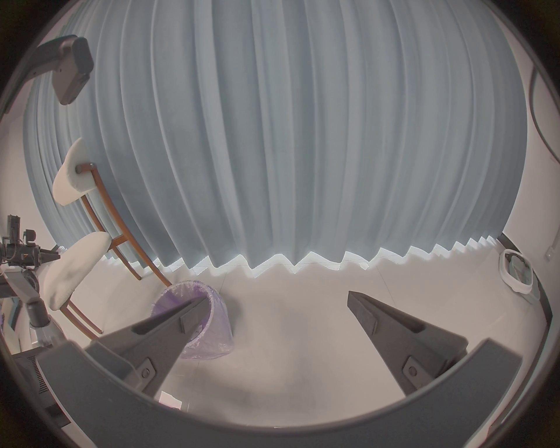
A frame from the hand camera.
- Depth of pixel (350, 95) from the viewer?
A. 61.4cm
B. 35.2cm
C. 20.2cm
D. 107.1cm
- B. 35.2cm
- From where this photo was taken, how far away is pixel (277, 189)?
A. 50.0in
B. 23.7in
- B. 23.7in
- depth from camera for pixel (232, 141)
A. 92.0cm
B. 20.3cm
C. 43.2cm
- C. 43.2cm
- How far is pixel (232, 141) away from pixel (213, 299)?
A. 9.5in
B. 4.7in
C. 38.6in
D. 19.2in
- D. 19.2in
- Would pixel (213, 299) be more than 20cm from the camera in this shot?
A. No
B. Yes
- B. Yes
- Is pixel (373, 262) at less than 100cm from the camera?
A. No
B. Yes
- B. Yes
